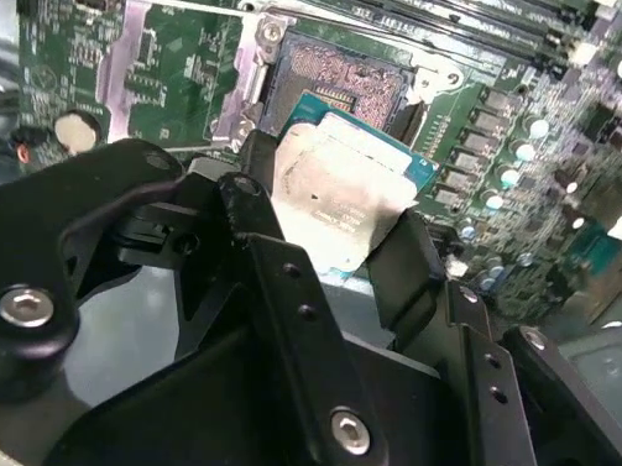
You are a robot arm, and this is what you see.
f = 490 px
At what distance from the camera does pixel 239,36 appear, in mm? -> Approx. 211 mm.
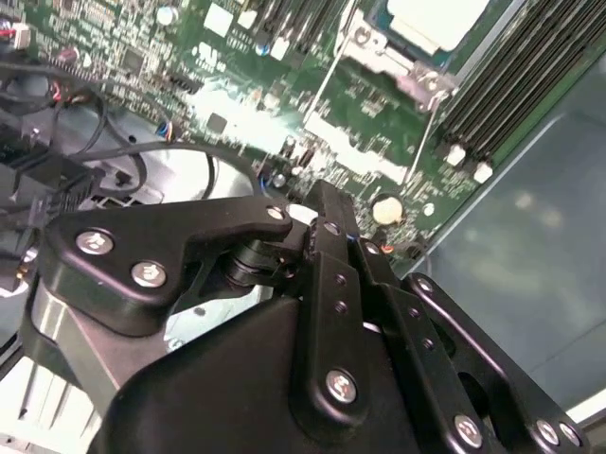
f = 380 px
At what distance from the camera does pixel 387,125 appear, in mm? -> Approx. 226 mm.
